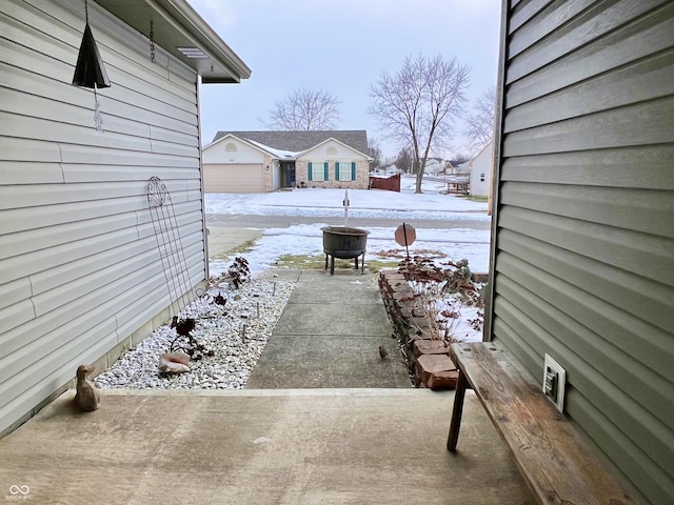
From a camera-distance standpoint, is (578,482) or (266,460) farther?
(266,460)

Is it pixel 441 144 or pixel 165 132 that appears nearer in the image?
pixel 165 132

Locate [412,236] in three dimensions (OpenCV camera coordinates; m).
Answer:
(1.10, -0.24, 6.44)

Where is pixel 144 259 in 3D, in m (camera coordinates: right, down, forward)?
(-1.72, 0.06, 3.96)

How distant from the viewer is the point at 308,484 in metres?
1.79

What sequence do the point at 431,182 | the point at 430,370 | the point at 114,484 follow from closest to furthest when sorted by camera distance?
the point at 114,484 < the point at 430,370 < the point at 431,182

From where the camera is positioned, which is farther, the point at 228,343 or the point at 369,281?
the point at 369,281

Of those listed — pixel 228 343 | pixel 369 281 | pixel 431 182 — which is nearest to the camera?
pixel 228 343

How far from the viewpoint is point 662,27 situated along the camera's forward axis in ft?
3.84

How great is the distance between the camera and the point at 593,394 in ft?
4.82

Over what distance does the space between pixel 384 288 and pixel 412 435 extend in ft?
10.2

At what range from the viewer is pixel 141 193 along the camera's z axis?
3.89m

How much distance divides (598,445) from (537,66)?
1513 mm

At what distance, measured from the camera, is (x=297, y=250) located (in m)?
8.91

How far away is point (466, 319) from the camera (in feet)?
14.3

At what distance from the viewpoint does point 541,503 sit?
3.89 ft

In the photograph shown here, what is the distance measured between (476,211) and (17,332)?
17.4 meters

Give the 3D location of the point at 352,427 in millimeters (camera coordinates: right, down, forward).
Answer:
(76, 872, 2199)

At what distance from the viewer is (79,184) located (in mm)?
2932

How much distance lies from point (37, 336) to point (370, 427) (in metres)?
1.90

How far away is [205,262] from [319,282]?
1.53 m

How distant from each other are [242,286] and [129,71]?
2865 millimetres

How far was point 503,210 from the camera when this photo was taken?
232cm
